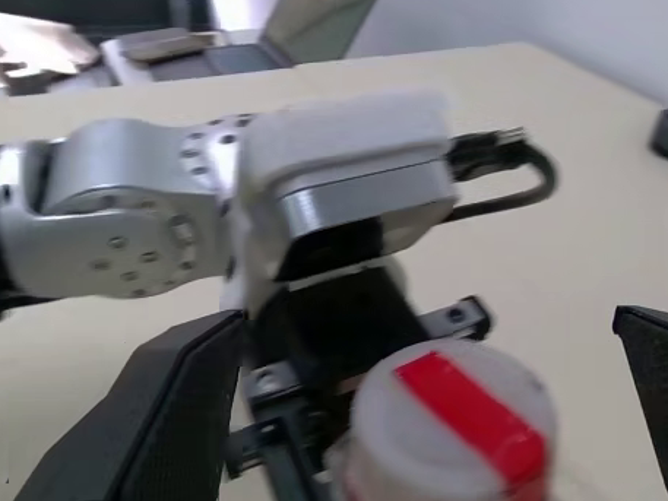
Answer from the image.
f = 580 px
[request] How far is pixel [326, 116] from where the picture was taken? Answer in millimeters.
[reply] 126 millimeters.
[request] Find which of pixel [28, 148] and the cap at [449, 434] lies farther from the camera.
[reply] Pixel [28, 148].
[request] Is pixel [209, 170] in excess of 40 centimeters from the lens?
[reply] No.
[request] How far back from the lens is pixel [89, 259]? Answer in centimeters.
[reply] 21.2 centimeters.
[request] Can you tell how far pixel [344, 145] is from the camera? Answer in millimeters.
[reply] 124 millimeters.
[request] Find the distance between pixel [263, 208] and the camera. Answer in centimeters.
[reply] 13.4 centimeters.
